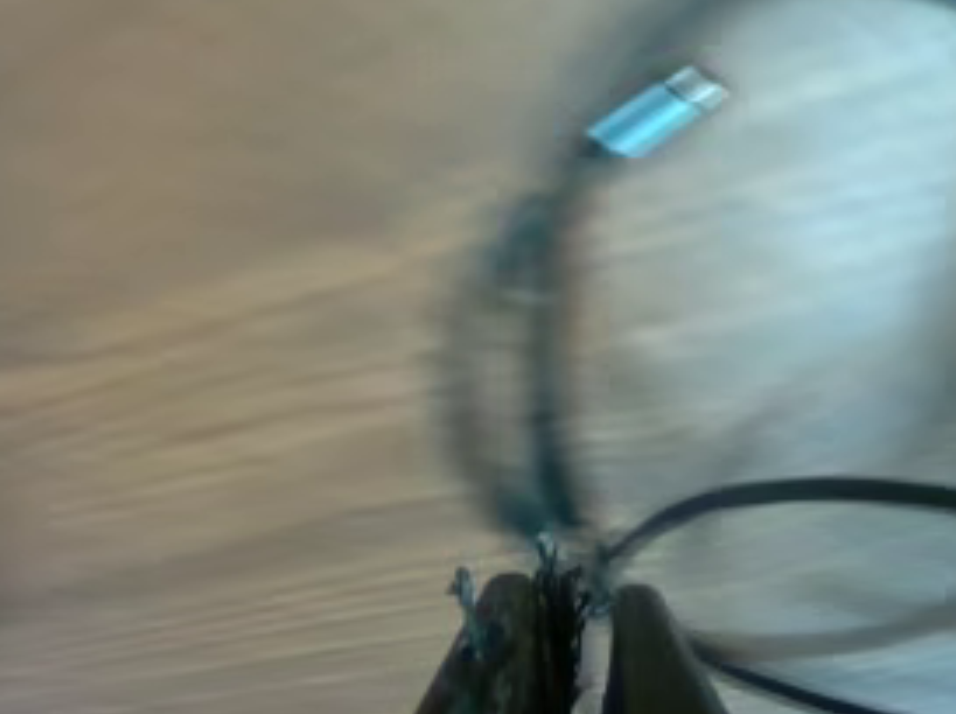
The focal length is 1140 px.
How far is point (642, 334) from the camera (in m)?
0.28
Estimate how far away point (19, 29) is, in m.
0.34
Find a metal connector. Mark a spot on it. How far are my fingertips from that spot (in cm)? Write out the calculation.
Where the fingertips would meet: pixel (597, 638), depth ≈ 9.5 cm
Metal connector: pixel (674, 103), depth ≈ 27.4 cm
Forward = object depth - fingertip depth = 27.4 - 9.5 = 17.9 cm
Right of the fingertips ≈ 1.8 cm
Down from the fingertips ≈ -6.3 cm
Total distance = √(forward² + right² + down²) = √(17.9² + 1.8² + (-6.3)²) = 19.1 cm
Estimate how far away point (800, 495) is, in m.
0.27
